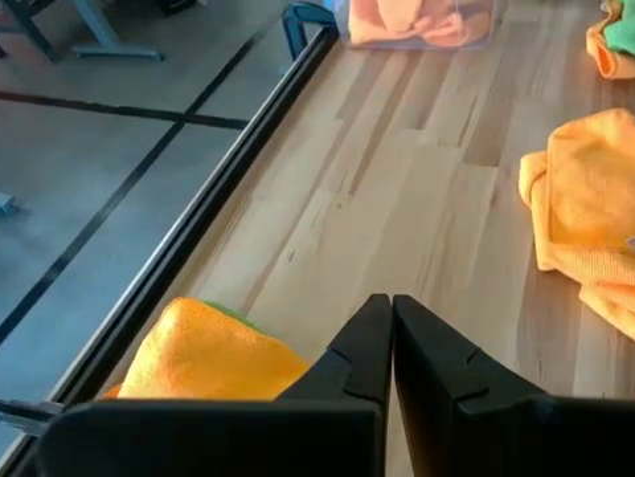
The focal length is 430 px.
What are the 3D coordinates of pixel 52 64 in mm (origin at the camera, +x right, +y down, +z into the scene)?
(-1773, -1169, 3027)

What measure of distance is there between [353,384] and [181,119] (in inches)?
93.49

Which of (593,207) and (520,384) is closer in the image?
(520,384)

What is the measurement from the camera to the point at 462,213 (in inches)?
15.78

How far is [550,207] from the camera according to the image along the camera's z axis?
355 mm

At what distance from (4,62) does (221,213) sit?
3665 millimetres

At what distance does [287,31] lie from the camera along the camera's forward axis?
692 mm

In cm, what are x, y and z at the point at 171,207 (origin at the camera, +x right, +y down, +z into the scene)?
(-60.7, -13.0, 185.1)

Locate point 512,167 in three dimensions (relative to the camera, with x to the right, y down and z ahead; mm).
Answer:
(198, -72, 419)

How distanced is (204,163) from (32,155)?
3.525 ft

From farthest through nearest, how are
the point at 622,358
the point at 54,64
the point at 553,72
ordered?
the point at 54,64, the point at 553,72, the point at 622,358

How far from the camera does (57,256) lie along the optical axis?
185.2 cm

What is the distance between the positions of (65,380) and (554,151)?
483 millimetres

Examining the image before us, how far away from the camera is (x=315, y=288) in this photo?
39.3 cm

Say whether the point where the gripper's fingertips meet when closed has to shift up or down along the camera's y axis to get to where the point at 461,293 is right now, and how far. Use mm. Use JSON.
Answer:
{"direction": "down", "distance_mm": 26}

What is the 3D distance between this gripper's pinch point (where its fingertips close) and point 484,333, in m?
0.251

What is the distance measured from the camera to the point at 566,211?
0.347 m

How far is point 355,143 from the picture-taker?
0.498m

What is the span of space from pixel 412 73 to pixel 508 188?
23.4 centimetres

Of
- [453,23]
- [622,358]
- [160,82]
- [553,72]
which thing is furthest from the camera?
[160,82]

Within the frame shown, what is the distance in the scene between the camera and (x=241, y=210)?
47.7cm

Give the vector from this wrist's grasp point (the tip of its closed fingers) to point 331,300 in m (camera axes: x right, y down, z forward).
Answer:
(-0.007, 0.035, 0.273)

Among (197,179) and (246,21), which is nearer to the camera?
(197,179)

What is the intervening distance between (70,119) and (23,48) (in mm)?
1315

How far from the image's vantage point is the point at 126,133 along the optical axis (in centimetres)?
230.3

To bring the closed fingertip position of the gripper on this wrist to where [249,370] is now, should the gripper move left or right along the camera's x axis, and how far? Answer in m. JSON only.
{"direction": "left", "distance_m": 0.068}

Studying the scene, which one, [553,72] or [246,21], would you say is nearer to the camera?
[553,72]
